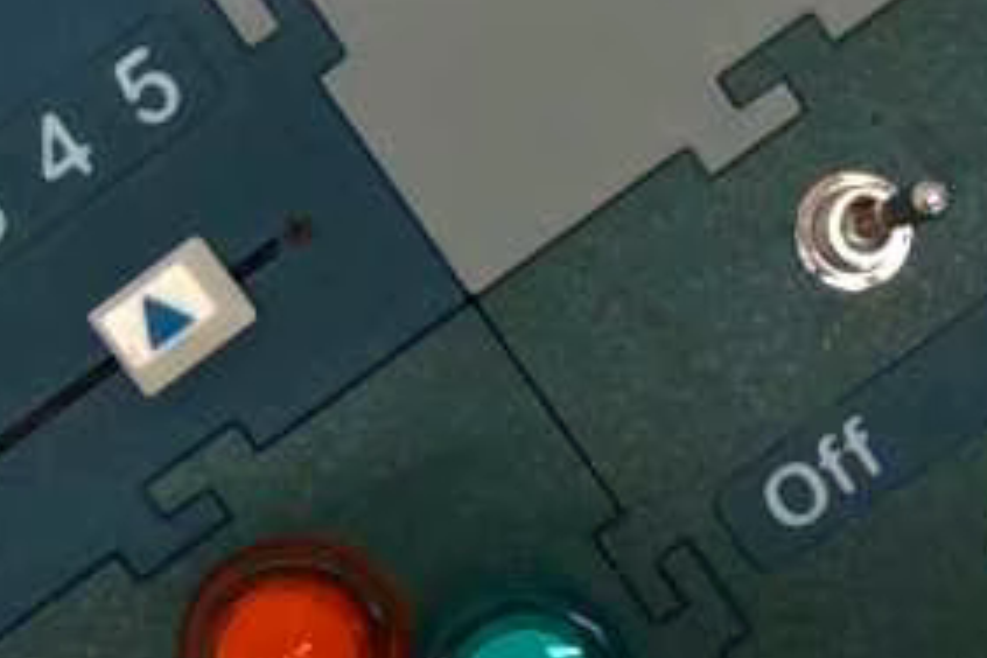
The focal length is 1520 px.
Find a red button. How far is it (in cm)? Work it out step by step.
Position in the image: (295, 614)
Opposite edges: (180, 651), (404, 651)
Size in pixels = 404 - 180 = 224 px
Physical size ≈ 3.1 cm
Depth = focal length × physical size / size in pixels = 1520 × 3.1 / 224 = 21.0 cm
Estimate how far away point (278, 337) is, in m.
0.21
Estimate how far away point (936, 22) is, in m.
0.21
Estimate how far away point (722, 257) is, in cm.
21.2
